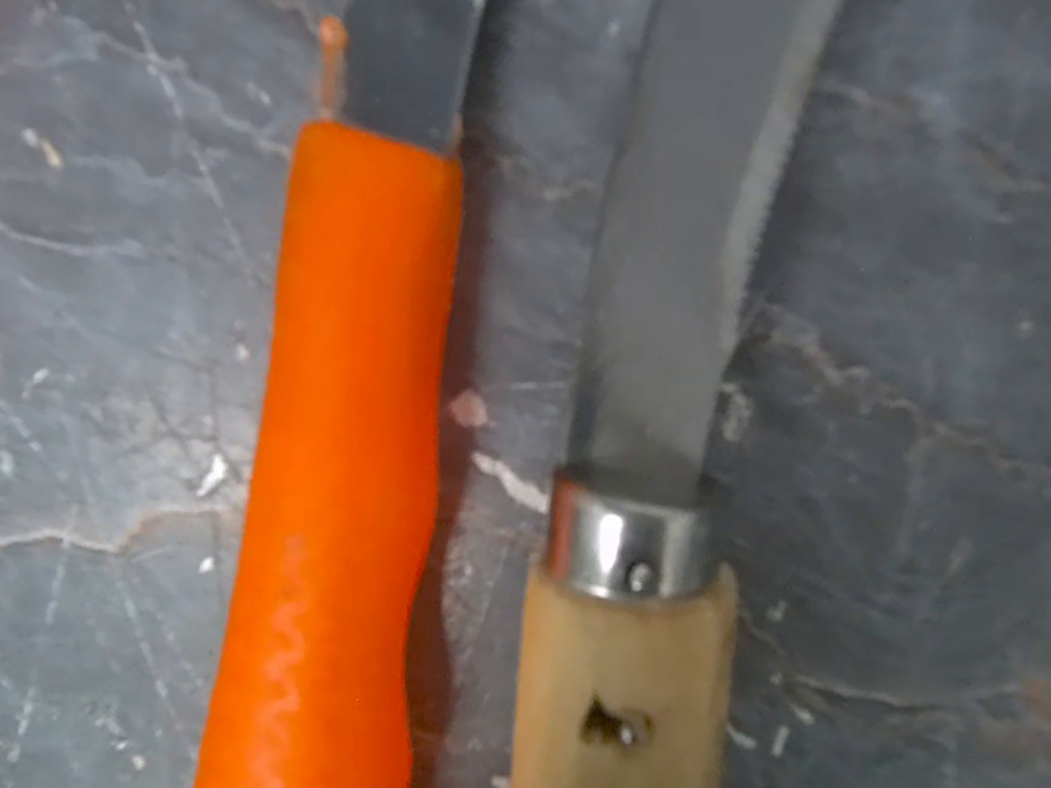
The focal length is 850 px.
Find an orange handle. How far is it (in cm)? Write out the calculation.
Position in the image: (309, 638)
Opposite edges: (216, 678), (406, 712)
Apparent size = sqrt((406 - 216)**2 + (712 - 678)**2) = 193 px
True size ~ 1.9 cm
Depth = focal length * true size / apparent size = 850 * 1.9 / 193 = 8.4 cm
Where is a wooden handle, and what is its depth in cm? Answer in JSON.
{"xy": [618, 772], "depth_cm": 7.7}
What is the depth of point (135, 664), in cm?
10.2
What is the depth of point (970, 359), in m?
0.084
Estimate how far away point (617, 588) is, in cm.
7.6
